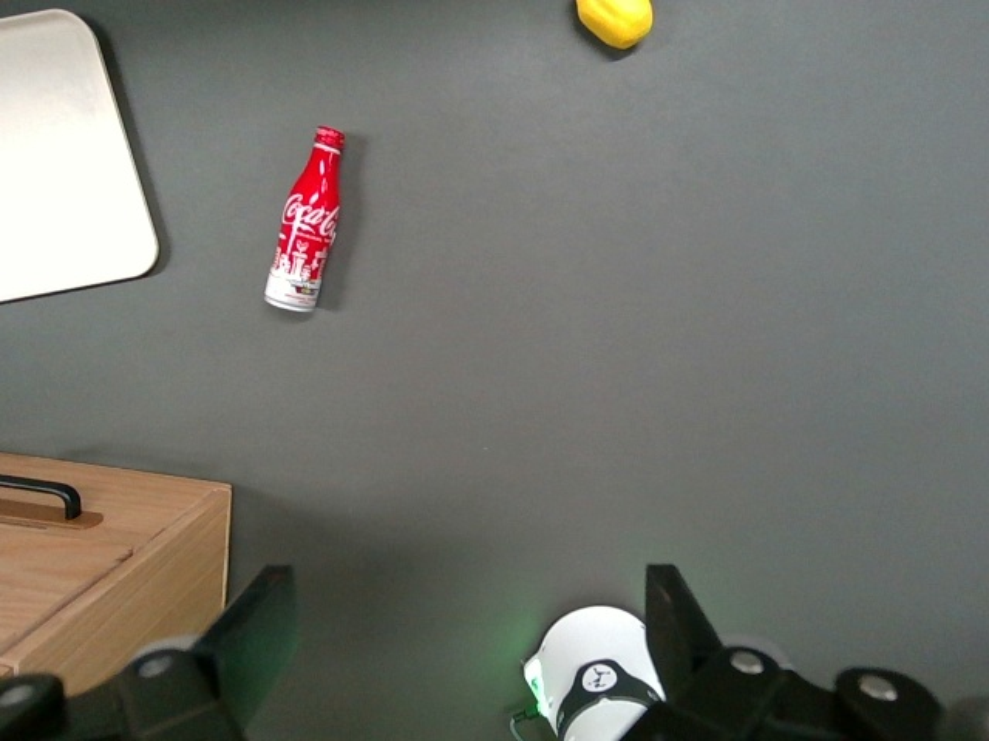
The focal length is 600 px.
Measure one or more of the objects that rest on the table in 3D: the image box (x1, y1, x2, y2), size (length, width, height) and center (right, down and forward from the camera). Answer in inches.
1. red Coca-Cola bottle: [264, 127, 345, 312]; [7.5, 2.1, 1.7]; [-7.6, -6.3, 25.1] in

